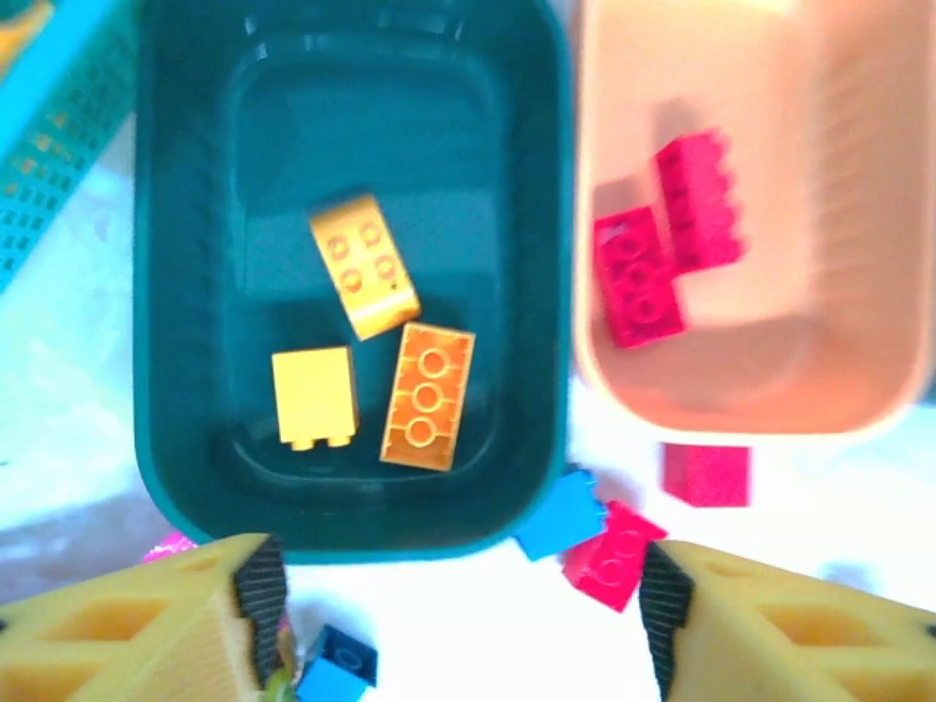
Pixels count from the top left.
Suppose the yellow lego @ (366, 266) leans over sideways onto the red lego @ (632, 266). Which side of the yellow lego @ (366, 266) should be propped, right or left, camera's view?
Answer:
right
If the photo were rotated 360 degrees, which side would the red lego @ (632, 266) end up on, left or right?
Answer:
right
